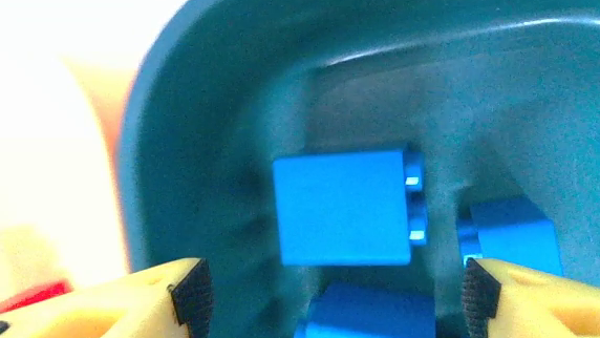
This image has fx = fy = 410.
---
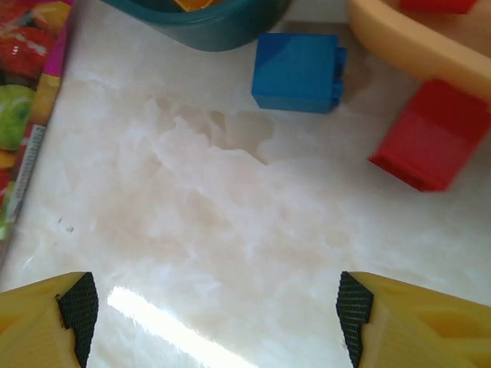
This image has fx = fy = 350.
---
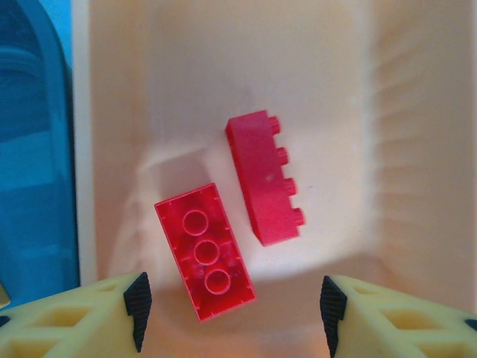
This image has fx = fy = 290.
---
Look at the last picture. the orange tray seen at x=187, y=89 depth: 16.4cm
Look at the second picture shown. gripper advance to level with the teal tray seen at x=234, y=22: 10.5cm
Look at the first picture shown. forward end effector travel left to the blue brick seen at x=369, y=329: 1.4cm
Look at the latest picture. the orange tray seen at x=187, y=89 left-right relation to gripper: Left
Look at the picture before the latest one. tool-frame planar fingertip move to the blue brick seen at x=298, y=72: Right 4.0cm, up 3.5cm
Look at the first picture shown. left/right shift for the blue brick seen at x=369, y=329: Right 1.0cm
